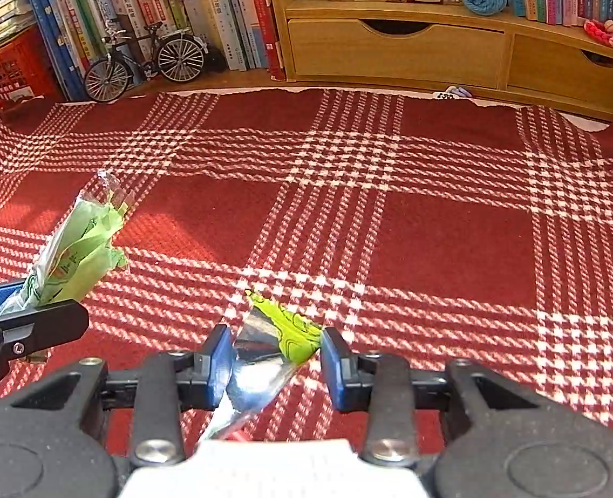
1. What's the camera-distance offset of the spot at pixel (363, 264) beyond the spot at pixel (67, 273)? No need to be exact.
about 5 inches
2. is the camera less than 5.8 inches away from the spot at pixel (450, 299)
no
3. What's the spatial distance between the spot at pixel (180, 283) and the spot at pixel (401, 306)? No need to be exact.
about 6 inches
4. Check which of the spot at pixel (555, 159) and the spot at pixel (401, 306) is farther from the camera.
the spot at pixel (555, 159)
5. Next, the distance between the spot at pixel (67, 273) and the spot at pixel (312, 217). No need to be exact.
about 7 inches
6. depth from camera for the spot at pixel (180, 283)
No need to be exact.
about 11 inches
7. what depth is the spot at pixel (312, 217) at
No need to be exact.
about 12 inches
